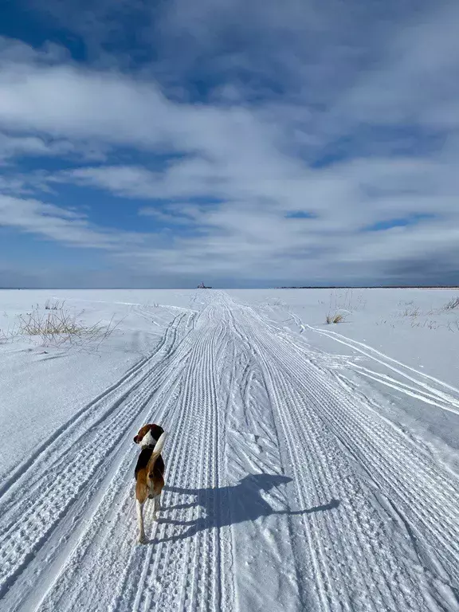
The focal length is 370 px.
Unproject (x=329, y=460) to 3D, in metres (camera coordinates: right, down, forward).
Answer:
(0.91, 1.42, 3.36)

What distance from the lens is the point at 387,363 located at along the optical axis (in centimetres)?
703

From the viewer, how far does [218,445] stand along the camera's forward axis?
11.8 feet

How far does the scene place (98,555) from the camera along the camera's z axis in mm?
2143

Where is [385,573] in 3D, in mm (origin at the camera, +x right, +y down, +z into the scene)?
(877, 1505, 2068)

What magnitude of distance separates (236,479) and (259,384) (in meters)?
2.73

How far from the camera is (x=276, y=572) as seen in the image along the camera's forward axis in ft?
6.75

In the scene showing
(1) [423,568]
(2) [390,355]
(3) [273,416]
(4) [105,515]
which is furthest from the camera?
(2) [390,355]

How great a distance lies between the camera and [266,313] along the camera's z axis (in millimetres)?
16312

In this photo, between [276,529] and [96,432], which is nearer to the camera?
[276,529]

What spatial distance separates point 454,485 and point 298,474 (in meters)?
1.28

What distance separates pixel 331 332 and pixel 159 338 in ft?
16.2

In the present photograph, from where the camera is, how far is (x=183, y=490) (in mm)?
2818

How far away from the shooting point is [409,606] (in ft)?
6.10

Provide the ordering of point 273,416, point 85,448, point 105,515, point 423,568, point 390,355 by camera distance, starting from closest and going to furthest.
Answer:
1. point 423,568
2. point 105,515
3. point 85,448
4. point 273,416
5. point 390,355

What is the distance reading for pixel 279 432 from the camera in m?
3.94

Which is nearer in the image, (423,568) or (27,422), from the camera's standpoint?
(423,568)

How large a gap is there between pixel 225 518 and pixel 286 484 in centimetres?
64

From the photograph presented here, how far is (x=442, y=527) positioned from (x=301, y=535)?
3.29 ft

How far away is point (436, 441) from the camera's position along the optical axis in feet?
12.5

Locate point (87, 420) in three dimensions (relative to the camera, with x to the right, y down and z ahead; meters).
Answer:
(-1.59, 1.28, 4.11)

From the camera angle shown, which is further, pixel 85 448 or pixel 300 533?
pixel 85 448

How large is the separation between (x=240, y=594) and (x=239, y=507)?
0.74 meters
